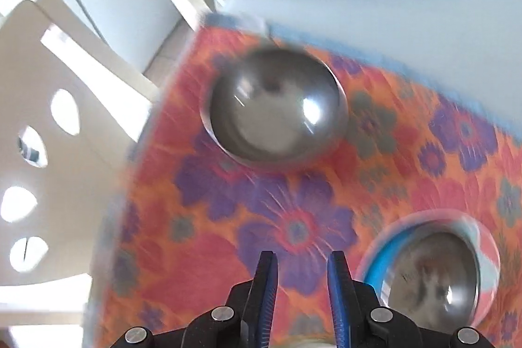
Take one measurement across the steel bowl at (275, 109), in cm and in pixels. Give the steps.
Real span ≈ 11.5 cm
Edge pixels: (220, 146), (333, 73)
Span in pixels = √((333 - 220)² + (146 - 73)²) = 135 px
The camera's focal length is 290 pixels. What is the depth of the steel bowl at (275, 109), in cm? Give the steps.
Depth = focal length × real span / span in pixels = 290 × 11.5 / 135 = 24.7 cm
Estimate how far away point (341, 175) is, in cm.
28.1
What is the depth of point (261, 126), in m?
0.266
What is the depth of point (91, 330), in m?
0.224
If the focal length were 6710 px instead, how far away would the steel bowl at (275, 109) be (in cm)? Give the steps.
Depth = focal length × real span / span in pixels = 6710 × 11.5 / 135 = 571.6 cm
